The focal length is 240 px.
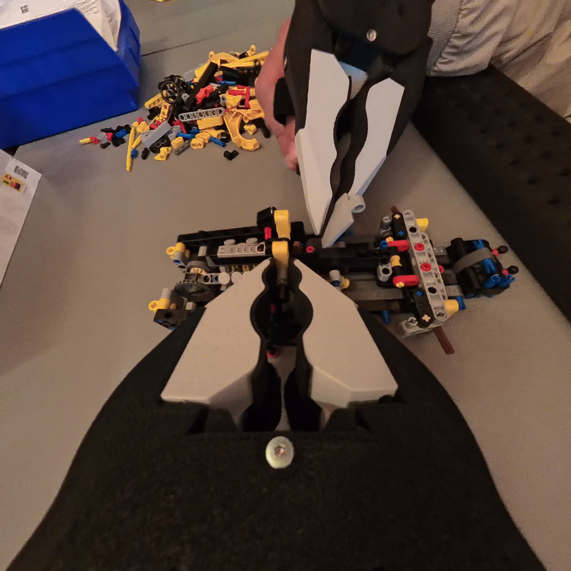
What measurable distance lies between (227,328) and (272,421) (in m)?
0.10

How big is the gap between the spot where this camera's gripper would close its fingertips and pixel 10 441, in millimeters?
225

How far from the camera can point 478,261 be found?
15.3 centimetres

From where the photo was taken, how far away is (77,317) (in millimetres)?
202

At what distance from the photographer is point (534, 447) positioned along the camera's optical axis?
127 millimetres

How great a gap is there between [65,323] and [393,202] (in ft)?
0.98

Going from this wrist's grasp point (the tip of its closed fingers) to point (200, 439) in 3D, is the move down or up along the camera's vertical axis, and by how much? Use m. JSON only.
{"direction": "down", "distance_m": 0.048}

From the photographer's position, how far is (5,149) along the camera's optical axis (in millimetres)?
345

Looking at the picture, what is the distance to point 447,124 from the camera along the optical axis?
0.22 meters

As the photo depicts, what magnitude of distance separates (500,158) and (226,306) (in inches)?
9.60

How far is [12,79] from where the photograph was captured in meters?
0.28

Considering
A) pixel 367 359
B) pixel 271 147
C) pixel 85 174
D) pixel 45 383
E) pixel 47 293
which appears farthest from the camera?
pixel 85 174

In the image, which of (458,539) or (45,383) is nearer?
(458,539)

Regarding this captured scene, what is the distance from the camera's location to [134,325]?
0.19 meters

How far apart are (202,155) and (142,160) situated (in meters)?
0.08

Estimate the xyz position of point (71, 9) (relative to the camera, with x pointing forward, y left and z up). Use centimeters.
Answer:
(24.7, 22.0, 28.4)

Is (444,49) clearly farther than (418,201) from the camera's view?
Yes

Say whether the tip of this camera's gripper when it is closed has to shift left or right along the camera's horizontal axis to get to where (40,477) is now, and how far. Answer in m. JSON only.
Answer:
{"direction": "left", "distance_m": 0.156}

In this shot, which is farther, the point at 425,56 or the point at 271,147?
the point at 271,147

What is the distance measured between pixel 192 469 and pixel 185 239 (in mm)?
166

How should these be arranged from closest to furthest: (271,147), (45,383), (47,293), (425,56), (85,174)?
(425,56)
(45,383)
(47,293)
(271,147)
(85,174)

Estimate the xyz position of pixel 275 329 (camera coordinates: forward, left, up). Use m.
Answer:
(0.152, 0.006, -0.028)

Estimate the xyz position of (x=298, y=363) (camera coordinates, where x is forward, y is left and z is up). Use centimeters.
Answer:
(8.0, -0.4, -2.6)

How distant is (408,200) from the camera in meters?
0.21

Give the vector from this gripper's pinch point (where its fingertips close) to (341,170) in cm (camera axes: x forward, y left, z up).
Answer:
(1.2, -3.8, 6.4)

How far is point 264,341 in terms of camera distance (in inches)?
3.17

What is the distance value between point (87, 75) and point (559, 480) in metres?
0.55
